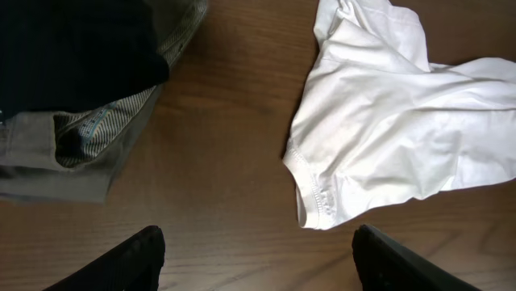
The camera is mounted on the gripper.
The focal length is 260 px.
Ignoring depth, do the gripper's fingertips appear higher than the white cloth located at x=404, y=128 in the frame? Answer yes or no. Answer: No
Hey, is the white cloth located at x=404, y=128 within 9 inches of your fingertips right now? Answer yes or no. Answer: No
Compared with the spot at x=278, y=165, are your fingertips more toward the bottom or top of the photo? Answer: Bottom
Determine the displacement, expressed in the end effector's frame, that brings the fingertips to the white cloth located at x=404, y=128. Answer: Right: 8.2 inches; down: 2.8 inches; forward: 10.9 inches
